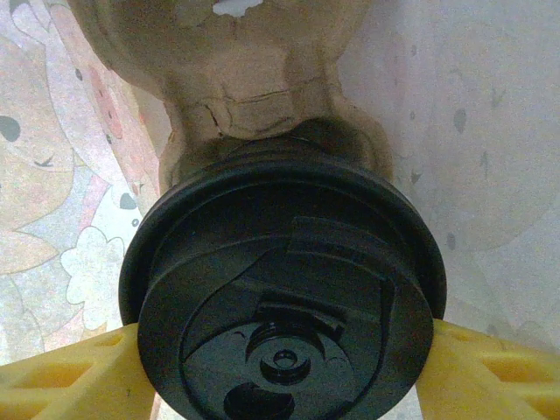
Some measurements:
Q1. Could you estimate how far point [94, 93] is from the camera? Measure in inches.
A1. Roughly 5.1 in from the viewpoint.

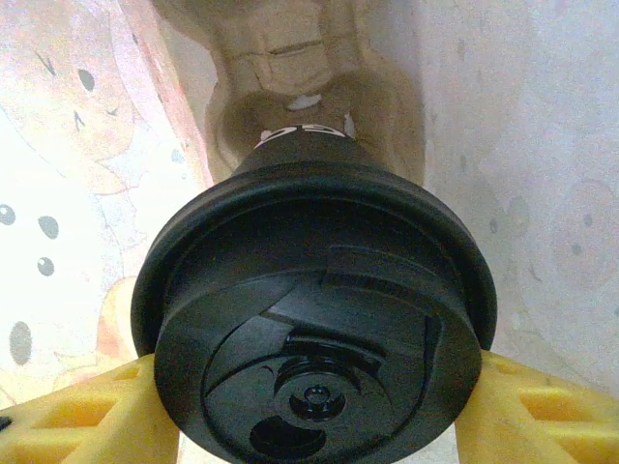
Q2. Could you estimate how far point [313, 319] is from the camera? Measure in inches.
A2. Roughly 2.7 in from the viewpoint.

